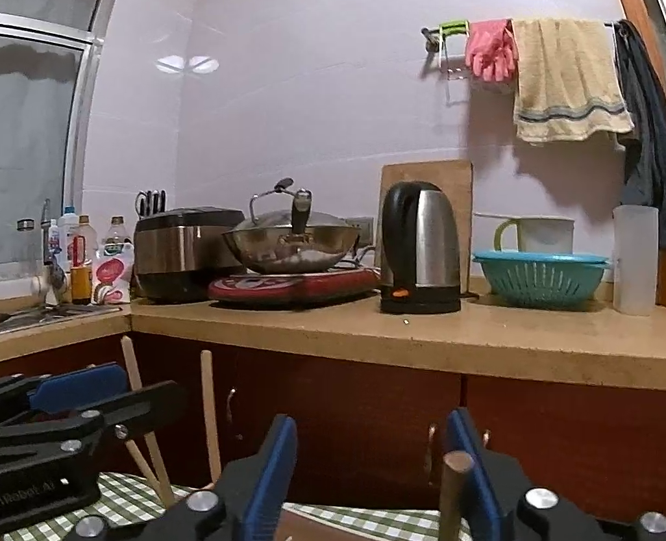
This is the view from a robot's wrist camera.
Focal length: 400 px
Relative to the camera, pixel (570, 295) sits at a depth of 26.0 inches.
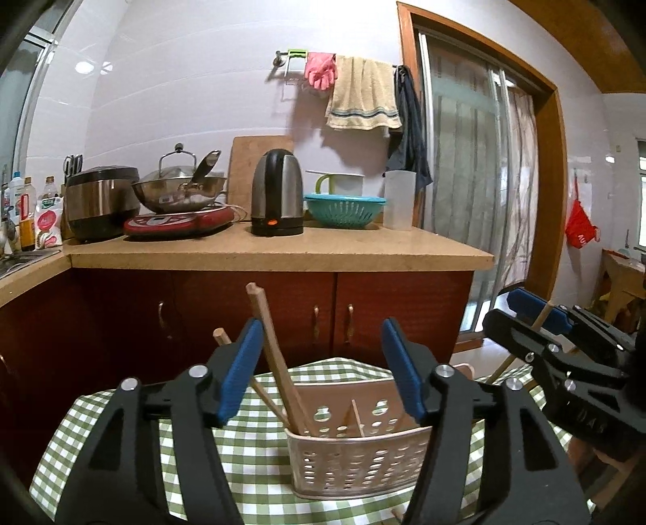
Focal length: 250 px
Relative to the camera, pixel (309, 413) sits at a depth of 8.0 inches.
